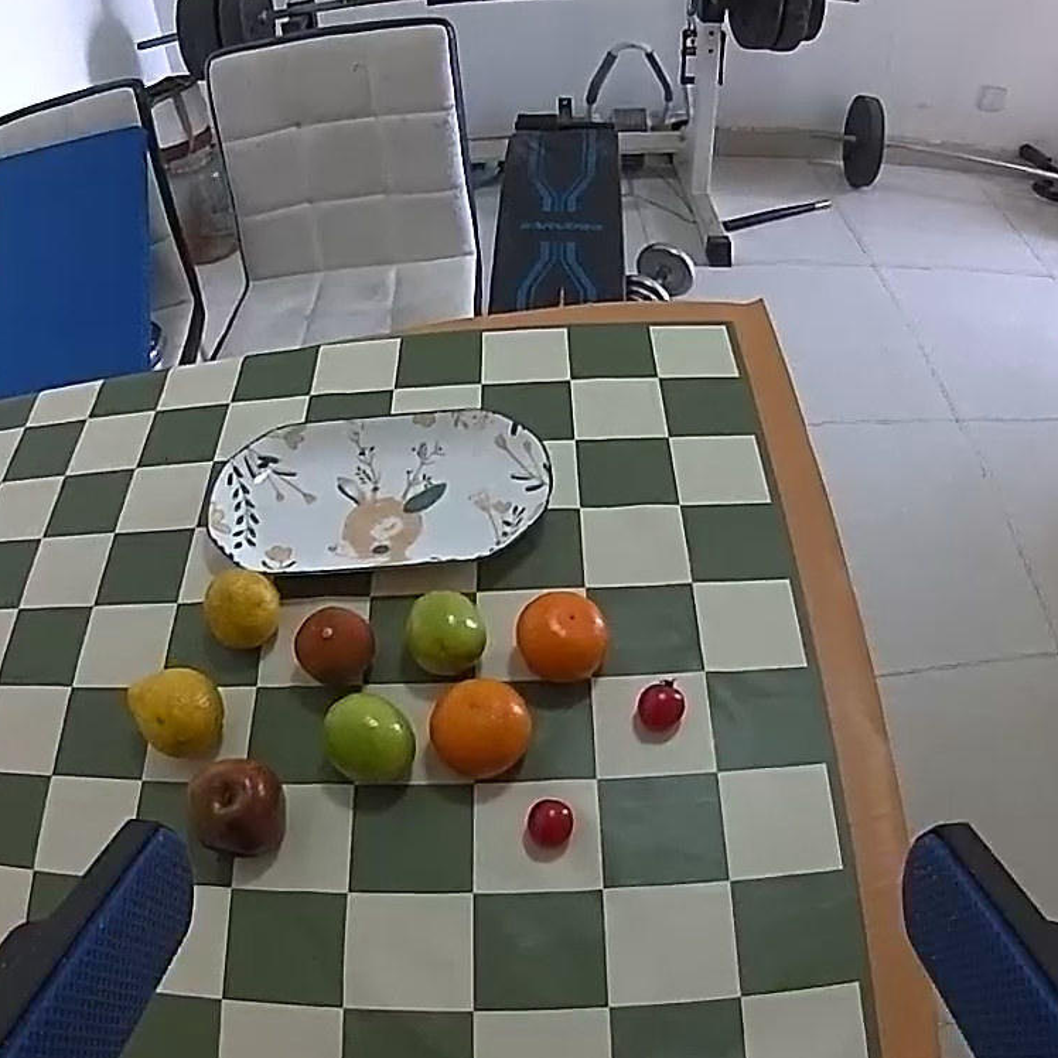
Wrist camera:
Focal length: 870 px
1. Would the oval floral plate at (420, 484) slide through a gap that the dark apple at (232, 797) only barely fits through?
no
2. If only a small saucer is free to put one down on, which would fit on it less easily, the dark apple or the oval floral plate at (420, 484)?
the oval floral plate
